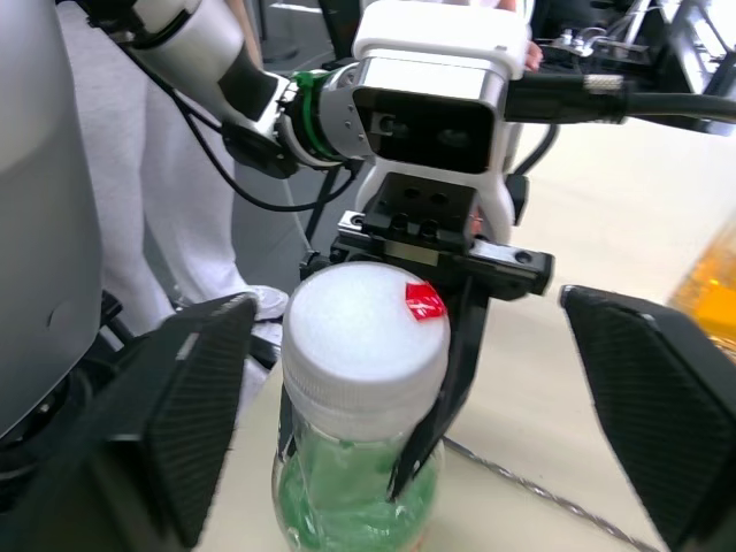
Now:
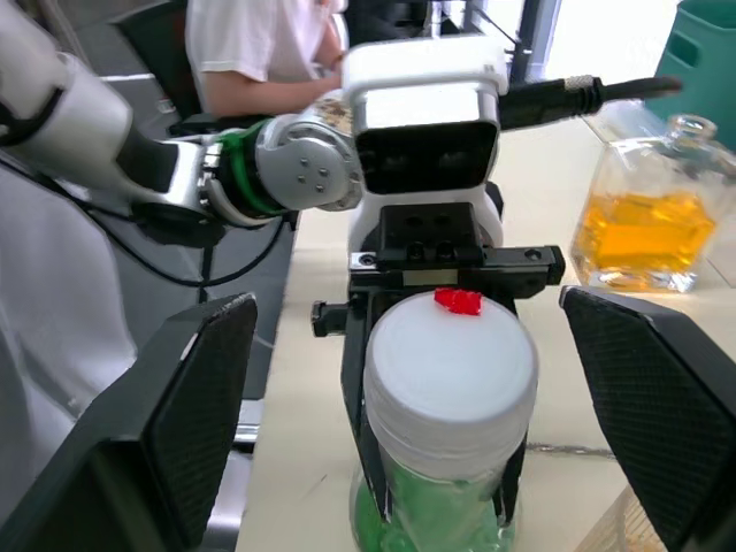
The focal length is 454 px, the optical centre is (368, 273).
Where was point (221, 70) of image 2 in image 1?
hidden
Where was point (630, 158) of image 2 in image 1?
out of view
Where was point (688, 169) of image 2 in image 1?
out of view
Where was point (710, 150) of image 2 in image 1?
out of view
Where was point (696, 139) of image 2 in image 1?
out of view
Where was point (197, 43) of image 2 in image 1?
out of view
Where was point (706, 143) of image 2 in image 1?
out of view
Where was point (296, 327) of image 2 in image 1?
hidden
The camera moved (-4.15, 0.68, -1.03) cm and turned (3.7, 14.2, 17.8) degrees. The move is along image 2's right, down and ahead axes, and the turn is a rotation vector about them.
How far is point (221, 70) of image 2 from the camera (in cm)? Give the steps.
Match in image 1: hidden, so can't triangulate
Depth by eye ≈ 90.9 cm
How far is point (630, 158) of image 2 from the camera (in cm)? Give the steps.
Match in image 1: out of view, so can't triangulate
Depth by eye ≈ 33.1 cm
